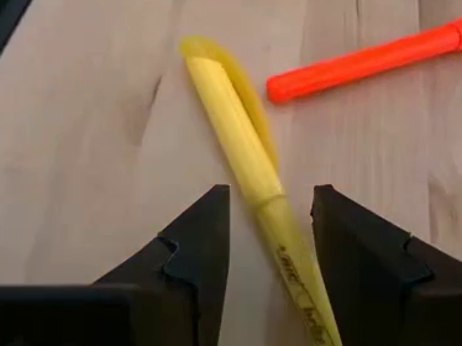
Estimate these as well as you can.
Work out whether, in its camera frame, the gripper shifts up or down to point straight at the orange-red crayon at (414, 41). Up.
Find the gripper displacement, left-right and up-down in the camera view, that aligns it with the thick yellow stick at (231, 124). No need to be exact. Left: 13 millimeters, up: 16 millimeters.
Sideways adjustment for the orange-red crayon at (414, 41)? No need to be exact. Right: 53 millimeters.
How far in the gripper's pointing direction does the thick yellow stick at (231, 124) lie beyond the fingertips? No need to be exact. 17 millimeters.
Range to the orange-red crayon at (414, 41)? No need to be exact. 145 millimeters.
